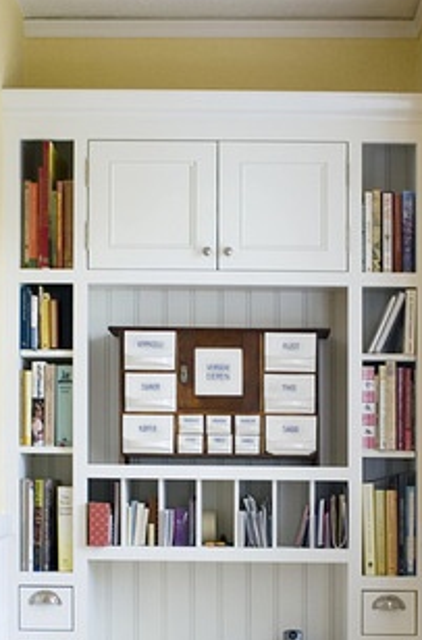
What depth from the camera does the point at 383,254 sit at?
2847 mm

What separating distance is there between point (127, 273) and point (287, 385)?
537 mm

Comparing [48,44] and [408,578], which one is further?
[48,44]

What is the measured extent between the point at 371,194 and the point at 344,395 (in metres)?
0.58

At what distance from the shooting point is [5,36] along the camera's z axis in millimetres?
2991

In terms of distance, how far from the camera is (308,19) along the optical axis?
3137 mm

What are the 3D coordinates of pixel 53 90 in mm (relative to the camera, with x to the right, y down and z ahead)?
(-426, -617, 2937)

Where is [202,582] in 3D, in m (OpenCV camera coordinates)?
(-0.03, 0.78, 2.98)

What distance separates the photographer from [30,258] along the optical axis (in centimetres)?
291

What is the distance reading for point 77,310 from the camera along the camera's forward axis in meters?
2.86

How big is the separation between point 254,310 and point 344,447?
0.49 metres

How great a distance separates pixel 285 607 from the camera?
9.69ft

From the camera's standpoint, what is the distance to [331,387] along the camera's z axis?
119 inches

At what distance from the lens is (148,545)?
280 centimetres

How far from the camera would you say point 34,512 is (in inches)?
111

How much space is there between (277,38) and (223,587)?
163 cm

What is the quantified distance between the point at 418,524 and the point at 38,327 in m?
1.18

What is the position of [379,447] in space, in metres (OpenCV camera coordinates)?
(0.46, 0.35, 2.78)

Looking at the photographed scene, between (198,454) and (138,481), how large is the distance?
0.24m
